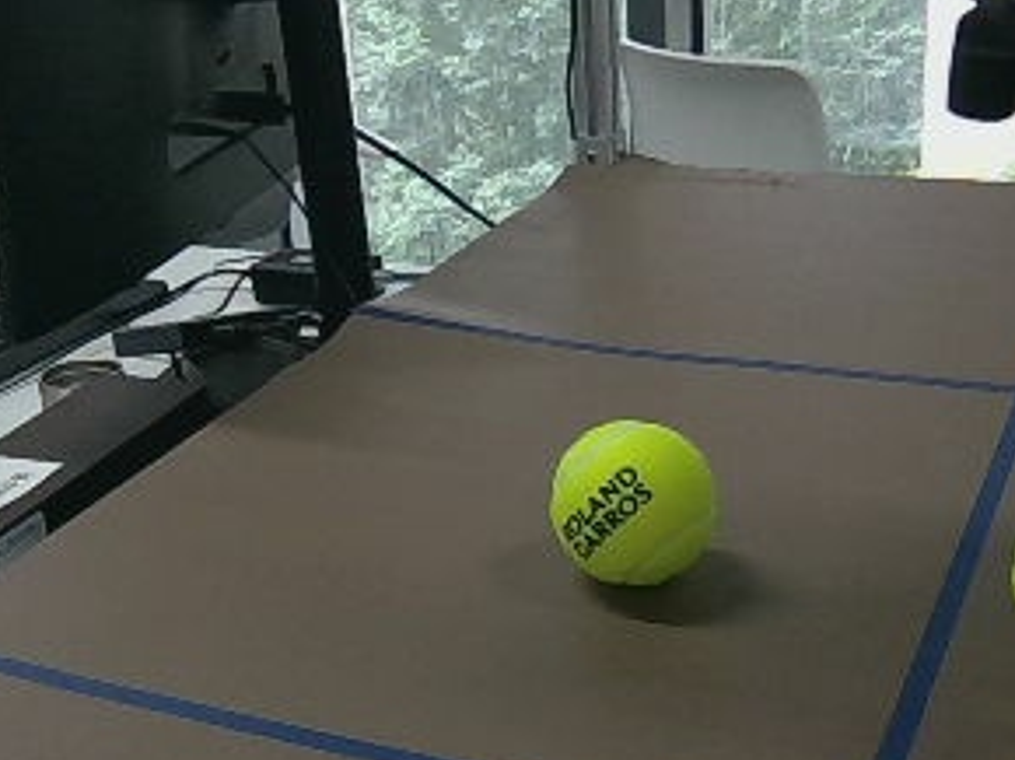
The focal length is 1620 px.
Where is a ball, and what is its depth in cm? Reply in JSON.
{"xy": [631, 495], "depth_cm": 65.0}
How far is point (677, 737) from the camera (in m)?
0.580
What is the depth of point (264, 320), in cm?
117.2
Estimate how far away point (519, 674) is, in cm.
62.5
